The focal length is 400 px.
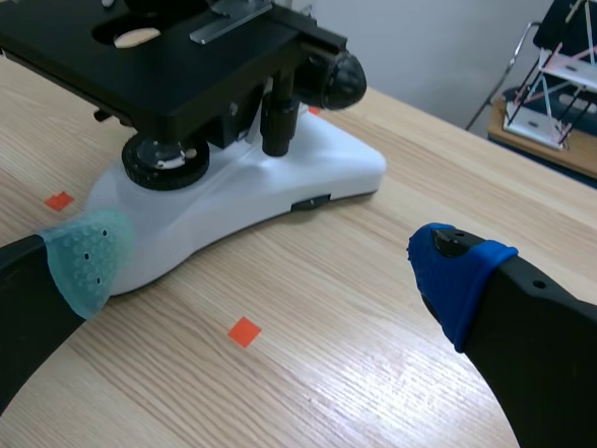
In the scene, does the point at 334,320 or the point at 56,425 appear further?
the point at 334,320

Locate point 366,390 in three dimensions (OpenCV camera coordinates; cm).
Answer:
(5.1, 12.6, 29.9)

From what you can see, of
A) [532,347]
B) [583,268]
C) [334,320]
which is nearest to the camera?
[532,347]

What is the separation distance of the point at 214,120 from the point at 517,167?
1.323ft

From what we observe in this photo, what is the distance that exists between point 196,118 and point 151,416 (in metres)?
0.203

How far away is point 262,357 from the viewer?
303 mm

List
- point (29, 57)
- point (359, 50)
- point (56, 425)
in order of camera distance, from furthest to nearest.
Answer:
1. point (359, 50)
2. point (56, 425)
3. point (29, 57)

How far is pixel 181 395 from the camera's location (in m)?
0.278

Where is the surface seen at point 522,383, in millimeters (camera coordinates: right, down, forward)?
(46, 33, 80)

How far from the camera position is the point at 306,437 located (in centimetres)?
27.2

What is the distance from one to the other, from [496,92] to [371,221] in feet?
3.887

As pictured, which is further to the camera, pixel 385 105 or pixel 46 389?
pixel 385 105

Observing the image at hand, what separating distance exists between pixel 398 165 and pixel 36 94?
1.417 feet

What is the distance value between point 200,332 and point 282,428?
9.4 centimetres

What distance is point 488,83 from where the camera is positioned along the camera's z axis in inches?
53.51

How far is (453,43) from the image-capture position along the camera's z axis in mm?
1294

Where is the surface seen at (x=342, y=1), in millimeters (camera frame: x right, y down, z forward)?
(141, -709, 1261)

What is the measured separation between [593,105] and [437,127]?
87.2 cm

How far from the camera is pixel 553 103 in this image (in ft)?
3.651

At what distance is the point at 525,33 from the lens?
1.105 meters

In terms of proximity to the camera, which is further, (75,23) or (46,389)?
(46,389)

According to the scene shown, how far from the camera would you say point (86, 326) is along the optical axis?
298 millimetres

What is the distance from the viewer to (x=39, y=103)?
1.476ft
